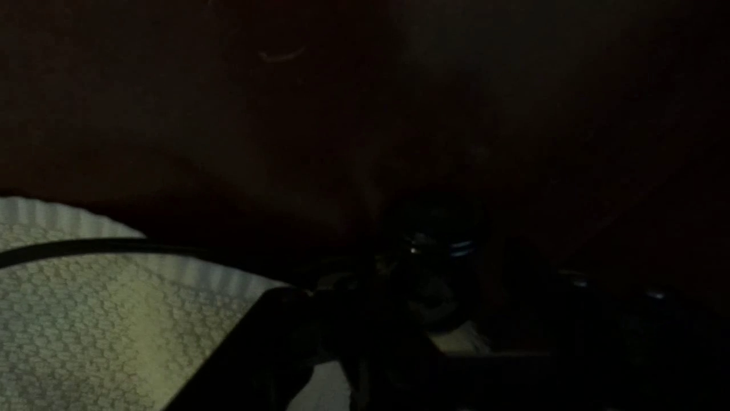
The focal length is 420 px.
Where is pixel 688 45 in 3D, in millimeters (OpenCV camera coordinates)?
(116, -59, 152)

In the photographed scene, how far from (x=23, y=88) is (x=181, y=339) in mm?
96

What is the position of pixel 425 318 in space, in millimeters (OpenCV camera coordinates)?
(23, 43, 163)

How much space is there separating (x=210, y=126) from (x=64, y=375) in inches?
4.14

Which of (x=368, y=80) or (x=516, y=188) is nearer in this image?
(x=368, y=80)

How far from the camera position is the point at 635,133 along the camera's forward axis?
172mm

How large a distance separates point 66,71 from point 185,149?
0.128 feet

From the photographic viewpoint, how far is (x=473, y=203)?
16.8 cm

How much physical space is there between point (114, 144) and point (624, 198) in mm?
210

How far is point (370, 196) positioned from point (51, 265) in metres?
0.120

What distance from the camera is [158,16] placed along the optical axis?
120mm

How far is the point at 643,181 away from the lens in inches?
7.41

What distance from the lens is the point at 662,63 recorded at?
154 millimetres

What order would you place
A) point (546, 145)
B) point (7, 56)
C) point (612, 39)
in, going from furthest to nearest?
point (546, 145) > point (612, 39) > point (7, 56)

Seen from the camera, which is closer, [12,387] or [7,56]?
[7,56]

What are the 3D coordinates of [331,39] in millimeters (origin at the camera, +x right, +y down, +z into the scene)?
(-11, -53, 131)

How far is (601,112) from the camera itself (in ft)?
0.533

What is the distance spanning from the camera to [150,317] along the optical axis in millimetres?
156

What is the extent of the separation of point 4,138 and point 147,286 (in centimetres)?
6.5

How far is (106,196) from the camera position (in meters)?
0.150

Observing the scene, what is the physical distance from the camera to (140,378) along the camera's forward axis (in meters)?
0.157

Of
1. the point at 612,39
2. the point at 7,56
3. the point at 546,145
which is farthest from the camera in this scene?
the point at 546,145

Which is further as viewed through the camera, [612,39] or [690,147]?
[690,147]
